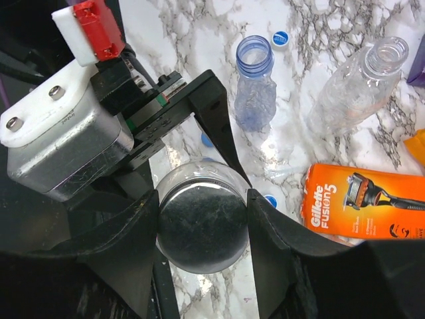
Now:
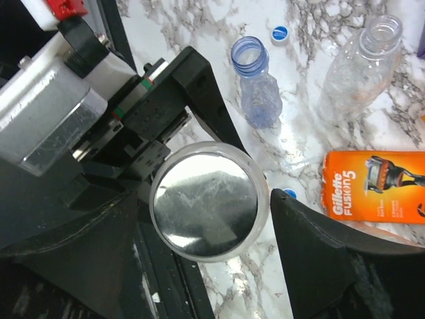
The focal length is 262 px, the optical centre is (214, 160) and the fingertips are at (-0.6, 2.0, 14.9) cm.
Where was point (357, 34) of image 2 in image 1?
[362, 52]
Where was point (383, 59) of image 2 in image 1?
[384, 80]
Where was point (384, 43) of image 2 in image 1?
[388, 64]
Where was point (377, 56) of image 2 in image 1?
[379, 76]
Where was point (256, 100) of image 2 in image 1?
[250, 102]
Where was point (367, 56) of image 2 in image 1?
[370, 74]
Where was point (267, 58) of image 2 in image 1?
[273, 61]
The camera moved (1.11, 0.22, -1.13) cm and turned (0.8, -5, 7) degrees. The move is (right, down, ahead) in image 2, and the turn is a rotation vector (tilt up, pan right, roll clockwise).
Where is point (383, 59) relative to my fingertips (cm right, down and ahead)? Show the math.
Match in image 1: (384, 80)
Lens distortion: small
Without the rotation = (384, 80) rotated by (-0.8, 5, -7) degrees = (406, 56)
Shift in x = 406 - 383 = 23 px
Pixels from centre = 406 - 214 = 192 px
Depth = (focal length * move right - pixels from centre * move ahead) / shift = (262 * 1.11 - 192 * (-1.13)) / 23 = (290.82 - (-216.96)) / 23 = 507.78 / 23 = 22.1 cm
Right of the camera ~ 14.5 cm
Down from the camera ~ -8.7 cm
From the fingertips = (right, down, depth) - fingertips = (14.5, -8.7, 22.1) - (-0.6, 2.0, 14.9) = (15.1, -10.7, 7.2) cm
Would closing now pinch that exact spot? no
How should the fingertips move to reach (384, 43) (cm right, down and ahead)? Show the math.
Match in image 1: (388, 64)
Lens distortion: small
Without the rotation = (388, 64) rotated by (-0.8, 5, -7) degrees = (408, 39)
Shift in x = 408 - 384 = 24 px
Pixels from centre = 408 - 214 = 194 px
Depth = (focal length * move right - pixels from centre * move ahead) / shift = (262 * 1.11 - 194 * (-1.13)) / 24 = (290.82 - (-219.22)) / 24 = 510.04 / 24 = 21.3 cm
Right of the camera ~ 14.1 cm
Down from the camera ~ -9.7 cm
From the fingertips = (right, down, depth) - fingertips = (14.1, -9.7, 21.3) - (-0.6, 2.0, 14.9) = (14.7, -11.7, 6.4) cm
Would closing now pinch that exact spot? no
